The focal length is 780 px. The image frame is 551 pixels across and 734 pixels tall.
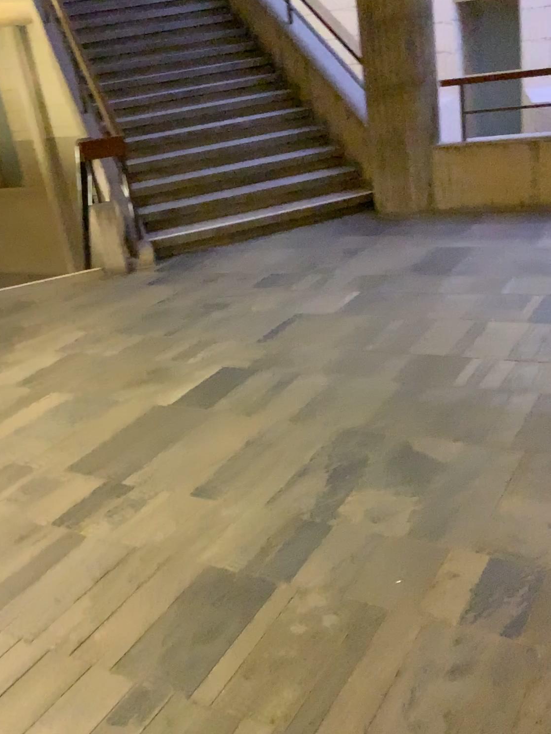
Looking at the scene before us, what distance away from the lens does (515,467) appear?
8.47ft

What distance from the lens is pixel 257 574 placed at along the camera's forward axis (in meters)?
2.25

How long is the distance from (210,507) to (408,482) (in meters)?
0.68

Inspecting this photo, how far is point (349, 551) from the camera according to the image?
2290 mm

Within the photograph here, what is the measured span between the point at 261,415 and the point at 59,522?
3.09ft

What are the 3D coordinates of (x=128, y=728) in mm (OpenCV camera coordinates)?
(-339, 838, 1781)

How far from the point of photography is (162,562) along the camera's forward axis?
2.38m

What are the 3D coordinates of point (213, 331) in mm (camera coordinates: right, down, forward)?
(-339, -194, 4292)

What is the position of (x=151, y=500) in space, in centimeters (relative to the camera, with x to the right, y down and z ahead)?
(-44, 47, 274)

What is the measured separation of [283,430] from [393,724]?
1.52 meters

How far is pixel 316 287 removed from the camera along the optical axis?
15.5ft

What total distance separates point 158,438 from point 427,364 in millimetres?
1226

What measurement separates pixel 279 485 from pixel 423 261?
2.63 m

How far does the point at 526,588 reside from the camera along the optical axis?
6.63 feet

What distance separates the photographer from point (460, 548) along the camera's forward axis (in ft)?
7.32

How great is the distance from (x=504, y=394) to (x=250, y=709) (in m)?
1.77

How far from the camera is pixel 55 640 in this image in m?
2.11

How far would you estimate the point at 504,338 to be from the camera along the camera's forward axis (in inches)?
142
